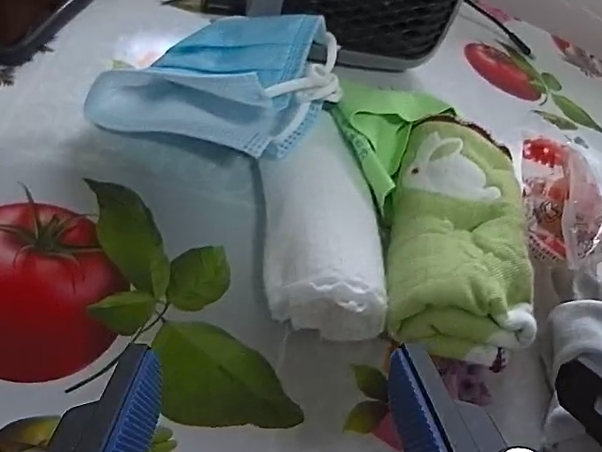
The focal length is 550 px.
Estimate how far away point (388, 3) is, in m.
0.259
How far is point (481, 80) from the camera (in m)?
0.346
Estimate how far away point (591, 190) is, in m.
0.210
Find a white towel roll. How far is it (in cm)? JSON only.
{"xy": [324, 270], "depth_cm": 16.8}
